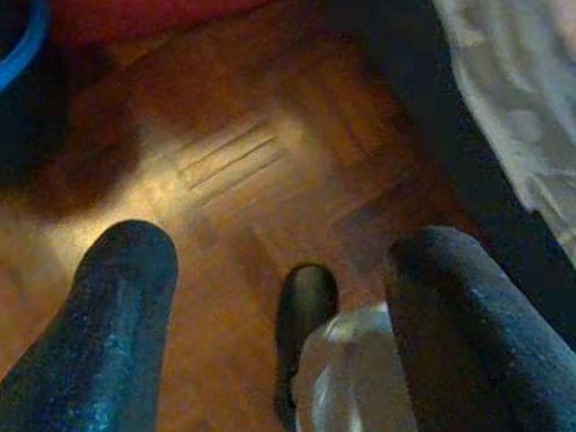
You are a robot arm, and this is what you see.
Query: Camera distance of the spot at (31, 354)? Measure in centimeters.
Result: The camera is 6.3 cm from the spot at (31, 354).
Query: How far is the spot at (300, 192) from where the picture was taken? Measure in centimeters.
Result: It's roughly 64.1 cm from the lens.
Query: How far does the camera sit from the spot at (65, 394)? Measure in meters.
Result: The depth is 0.057 m.
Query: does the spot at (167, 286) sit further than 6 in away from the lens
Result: no
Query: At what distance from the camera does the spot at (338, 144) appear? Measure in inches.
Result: 25.3 in, roughly.
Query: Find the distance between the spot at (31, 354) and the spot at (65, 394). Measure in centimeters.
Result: About 1.0 cm.
